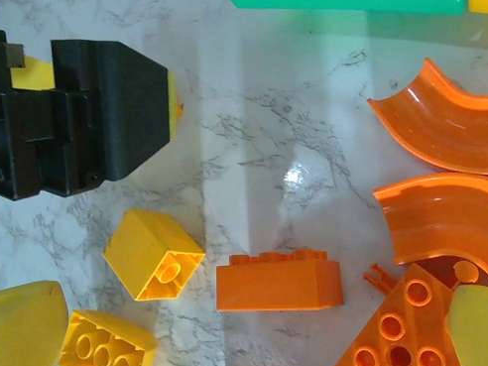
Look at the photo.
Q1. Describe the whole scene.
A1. Toy building pieces are spread over a white surface with grey marble veining, with yellow blocks at the lower left, an orange brick at the bottom centre and curved orange pieces on the right. A black object with yellow parts sits at the upper left, and part of a green object shows along the top edge. Yellowish, rounded shapes that look like gripper fingers reach in at the lower left and lower right.

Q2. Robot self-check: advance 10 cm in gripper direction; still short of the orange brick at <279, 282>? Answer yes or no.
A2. No.

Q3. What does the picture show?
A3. It shows orange and yellow plastic toy building blocks and curved orange pieces on a white marble-patterned surface.

